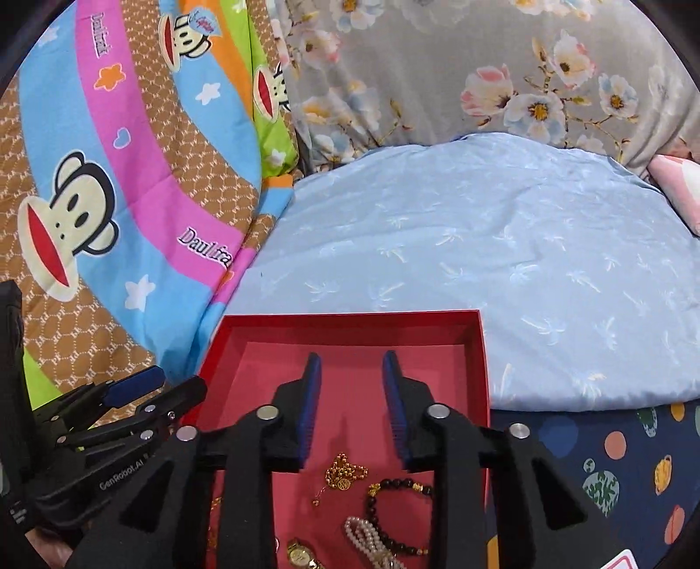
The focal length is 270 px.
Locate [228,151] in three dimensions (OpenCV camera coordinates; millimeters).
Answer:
(-261, -303, 474)

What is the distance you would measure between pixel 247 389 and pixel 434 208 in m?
0.41

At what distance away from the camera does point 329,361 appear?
9.77 inches

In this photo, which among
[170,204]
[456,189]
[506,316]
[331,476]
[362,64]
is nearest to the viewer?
[331,476]

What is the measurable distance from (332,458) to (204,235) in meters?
0.40

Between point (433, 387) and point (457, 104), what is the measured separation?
83.9cm

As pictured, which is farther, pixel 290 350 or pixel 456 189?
pixel 456 189

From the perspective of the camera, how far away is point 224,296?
35.5 cm

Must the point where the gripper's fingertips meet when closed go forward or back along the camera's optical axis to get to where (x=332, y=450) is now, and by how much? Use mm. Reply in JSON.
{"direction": "forward", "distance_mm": 63}

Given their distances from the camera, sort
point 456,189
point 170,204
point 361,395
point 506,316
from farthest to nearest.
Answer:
point 456,189 → point 170,204 → point 506,316 → point 361,395

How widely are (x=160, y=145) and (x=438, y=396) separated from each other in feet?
1.95

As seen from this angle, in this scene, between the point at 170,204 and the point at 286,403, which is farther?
the point at 170,204

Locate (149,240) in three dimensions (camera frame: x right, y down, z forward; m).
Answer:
(-0.332, -0.089, 0.349)

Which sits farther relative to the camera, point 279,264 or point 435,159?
point 435,159

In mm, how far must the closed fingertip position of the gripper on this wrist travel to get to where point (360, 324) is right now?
96

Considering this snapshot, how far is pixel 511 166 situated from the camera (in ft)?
1.89

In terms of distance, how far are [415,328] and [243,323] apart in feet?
0.55

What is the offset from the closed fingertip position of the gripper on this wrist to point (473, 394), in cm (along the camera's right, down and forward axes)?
(8.9, 3.7, 4.7)

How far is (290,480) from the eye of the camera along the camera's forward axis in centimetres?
18.0

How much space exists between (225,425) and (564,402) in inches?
12.41

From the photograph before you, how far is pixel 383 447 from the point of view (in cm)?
18.5

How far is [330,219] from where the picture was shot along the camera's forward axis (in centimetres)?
50.0

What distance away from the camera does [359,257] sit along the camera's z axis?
1.228 feet

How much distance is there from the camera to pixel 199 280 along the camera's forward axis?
0.35 metres

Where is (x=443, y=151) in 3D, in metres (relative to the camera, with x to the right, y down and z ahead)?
(0.282, -0.441, 0.716)

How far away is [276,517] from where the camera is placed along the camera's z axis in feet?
0.52

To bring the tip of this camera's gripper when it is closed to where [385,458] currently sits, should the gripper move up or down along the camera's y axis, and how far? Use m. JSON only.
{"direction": "down", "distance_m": 0.088}
